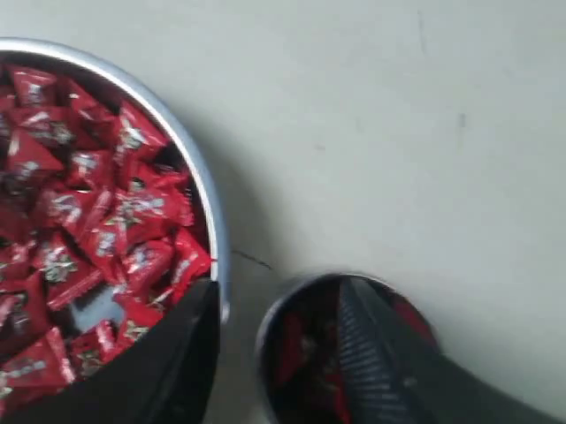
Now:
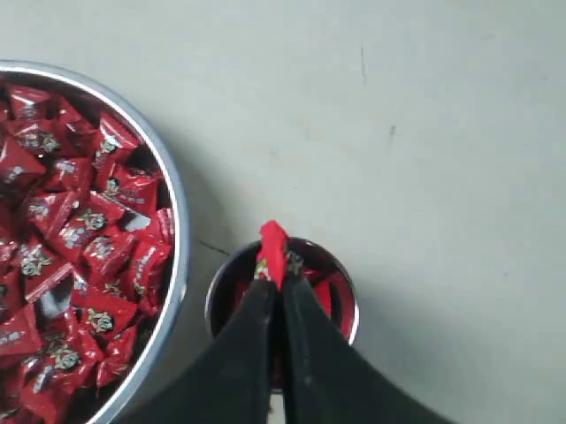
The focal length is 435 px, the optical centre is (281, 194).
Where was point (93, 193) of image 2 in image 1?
[119, 192]
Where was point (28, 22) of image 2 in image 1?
out of view
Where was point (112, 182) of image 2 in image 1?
[136, 183]
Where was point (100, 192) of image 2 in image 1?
[126, 192]
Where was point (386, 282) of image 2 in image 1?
[453, 309]
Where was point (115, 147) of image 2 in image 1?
[140, 144]
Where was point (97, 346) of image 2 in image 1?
hidden
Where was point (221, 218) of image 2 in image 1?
[261, 225]
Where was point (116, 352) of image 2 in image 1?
hidden
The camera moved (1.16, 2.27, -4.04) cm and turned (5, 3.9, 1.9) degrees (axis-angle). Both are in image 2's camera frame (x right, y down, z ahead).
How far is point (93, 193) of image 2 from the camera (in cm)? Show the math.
Match in image 1: (119, 192)
Lens distortion: small
With the camera's turn undone = (119, 192) rotated by (-5, -3.9, -1.9) degrees = (84, 237)
Shift in y = 237 - 193 = 44 px
Pixels from centre = 237 - 194 = 43 px
Depth = (focal length * move down - pixels from centre * move ahead) / shift = (435 * 2.27 - 43 * (-4.04)) / 44 = (987.45 - (-173.72)) / 44 = 1161.17 / 44 = 26.4 cm
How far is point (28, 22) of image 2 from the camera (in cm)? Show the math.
Match in image 1: out of view, so can't triangulate
Depth by eye: about 31.3 cm
